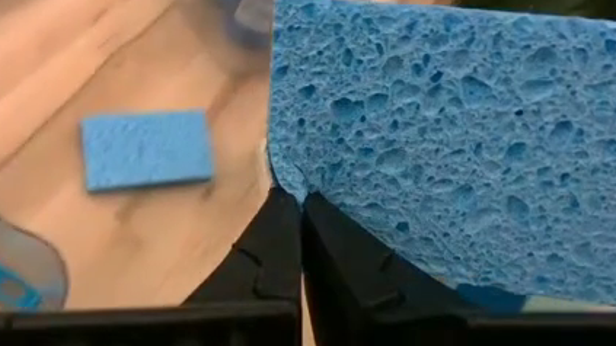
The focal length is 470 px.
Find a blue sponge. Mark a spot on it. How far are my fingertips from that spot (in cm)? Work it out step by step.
Where the fingertips would meet: at (305, 213), depth ≈ 11.0 cm
Blue sponge: at (506, 134), depth ≈ 10.8 cm
Ahead = object depth - fingertip depth = 10.8 - 11.0 = -0.2 cm
Right of the fingertips ≈ 4.6 cm
Down from the fingertips ≈ -1.8 cm
Straight-line distance = √(ahead² + right² + down²) = √((-0.2)² + 4.6² + (-1.8)²) = 4.9 cm
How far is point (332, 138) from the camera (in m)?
0.113
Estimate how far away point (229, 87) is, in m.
0.462
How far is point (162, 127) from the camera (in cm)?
40.4
